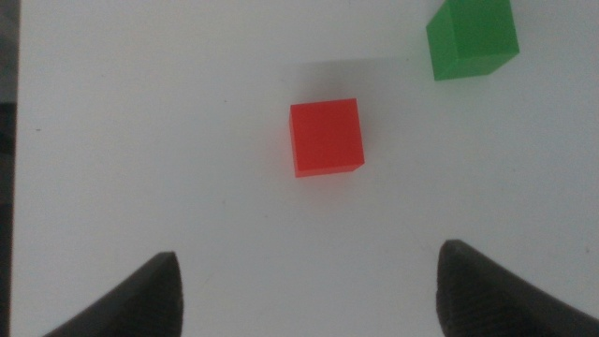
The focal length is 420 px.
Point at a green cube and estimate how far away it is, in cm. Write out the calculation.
Pixel: (473, 37)
Edge pixels: (428, 42), (516, 30)
Apparent size = sqrt((516 - 428)^2 + (42 - 30)^2) = 89 px
Physical size: about 6.9 cm
Distance = focal length * physical size / apparent size = 420 * 6.9 / 89 = 32.6 cm
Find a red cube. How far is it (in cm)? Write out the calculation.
Pixel: (326, 138)
Edge pixels: (292, 141), (360, 133)
Apparent size = sqrt((360 - 292)^2 + (141 - 133)^2) = 68 px
Physical size: about 4.9 cm
Distance = focal length * physical size / apparent size = 420 * 4.9 / 68 = 30.3 cm
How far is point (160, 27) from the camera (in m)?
0.369
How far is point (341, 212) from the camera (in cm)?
35.2
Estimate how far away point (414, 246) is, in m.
0.350
